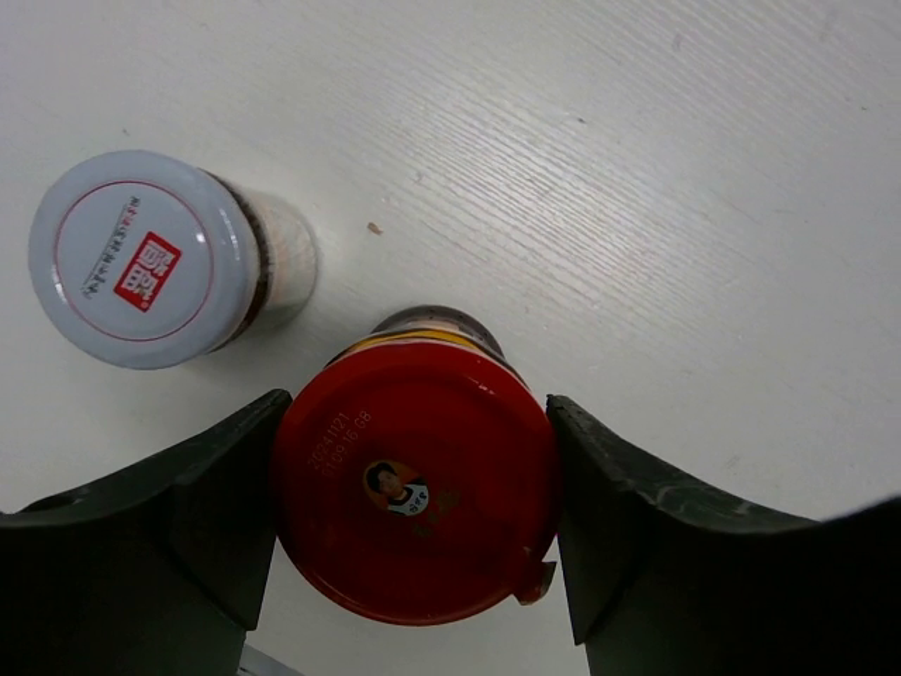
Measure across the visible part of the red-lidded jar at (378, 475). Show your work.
Actual size ≈ 5.9 cm
Endpoints: (274, 498), (552, 439)
Size in the image = √((552 - 274)² + (498 - 439)²) = 284 px
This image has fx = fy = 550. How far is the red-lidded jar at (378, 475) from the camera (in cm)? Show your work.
Distance = focal length × actual size / size in the image = 550 × 5.9 / 284 = 11.4 cm
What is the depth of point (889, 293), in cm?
24.9
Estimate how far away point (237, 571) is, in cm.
10.1
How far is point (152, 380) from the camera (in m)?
0.25
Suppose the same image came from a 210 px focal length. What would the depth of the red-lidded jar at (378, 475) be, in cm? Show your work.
Distance = focal length × actual size / size in the image = 210 × 5.9 / 284 = 4.4 cm
